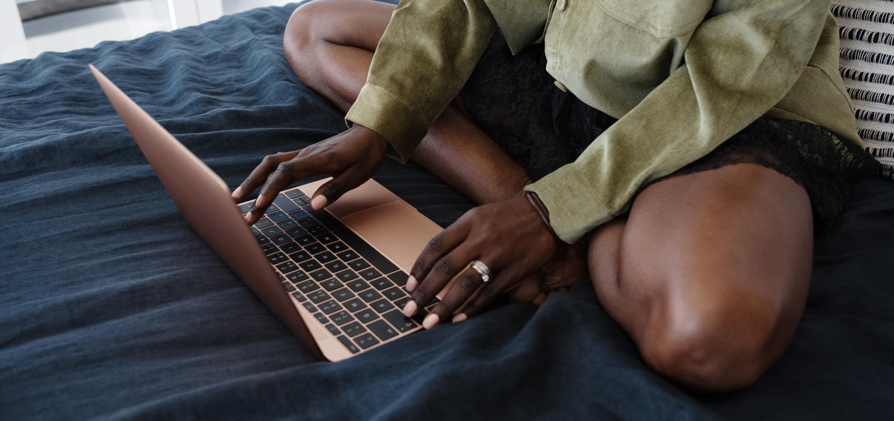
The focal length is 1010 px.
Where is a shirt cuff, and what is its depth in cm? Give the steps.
Location: (571, 203)
Opposite edges: (548, 174), (590, 229)
Span in the image = sqrt((590 - 548)^2 + (229 - 174)^2) = 69 px
Real span: about 7.3 cm
Distance = focal length * real span / span in the image = 1010 * 7.3 / 69 = 106.9 cm
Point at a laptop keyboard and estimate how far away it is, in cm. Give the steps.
Location: (335, 272)
Opposite edges: (246, 203), (401, 335)
Span in the image = sqrt((401 - 246)^2 + (335 - 203)^2) = 204 px
Real span: about 21.8 cm
Distance = focal length * real span / span in the image = 1010 * 21.8 / 204 = 107.9 cm
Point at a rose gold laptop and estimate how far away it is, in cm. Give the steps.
Location: (299, 244)
Opposite edges: (90, 67), (420, 319)
Span in the image = sqrt((420 - 90)^2 + (319 - 67)^2) = 415 px
Real span: about 43.6 cm
Distance = focal length * real span / span in the image = 1010 * 43.6 / 415 = 106.1 cm
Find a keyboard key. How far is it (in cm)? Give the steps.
Location: (365, 250)
Opposite edges: (337, 230), (394, 271)
Span in the image = sqrt((394 - 337)^2 + (271 - 230)^2) = 70 px
Real span: about 7.7 cm
Distance = focal length * real span / span in the image = 1010 * 7.7 / 70 = 111.1 cm
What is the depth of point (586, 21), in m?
1.153
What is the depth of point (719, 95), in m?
1.043
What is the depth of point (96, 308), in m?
1.035
